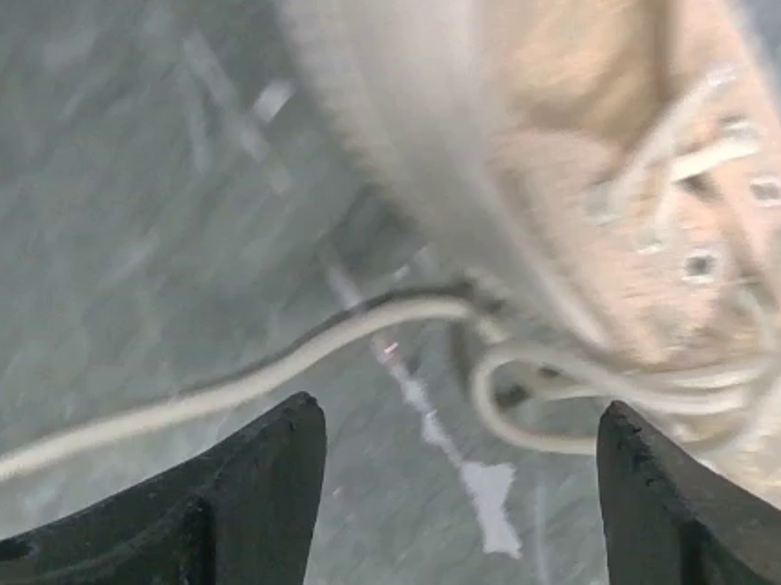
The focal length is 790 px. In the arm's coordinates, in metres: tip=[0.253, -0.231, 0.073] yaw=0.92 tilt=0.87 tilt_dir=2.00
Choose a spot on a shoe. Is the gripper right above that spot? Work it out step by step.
Shoe: pixel (534, 72)
Spot straight below the gripper: (345, 349)
Gap right in the picture ≈ 0.032 m
Gap up in the picture ≈ 0.067 m
Picture right, in the arm's axes = (cos(yaw), sin(yaw)) = (cos(0.92), sin(0.92)) = (0.606, 0.796)
Picture up, in the arm's axes = (-sin(yaw), cos(yaw)) = (-0.796, 0.606)
Move = gap right * picture right + gap up * picture up = 0.032 * (0.606, 0.796) + 0.067 * (-0.796, 0.606) = (-0.034, 0.066) m
New position = tip + move = (0.253, -0.231) + (-0.034, 0.066) = (0.219, -0.165) m
Distance to move = sqrt((-0.034)^2 + 0.066^2) = 0.074 m
Lined up (within 0.02 m)? 0.074 >= 0.02, so no
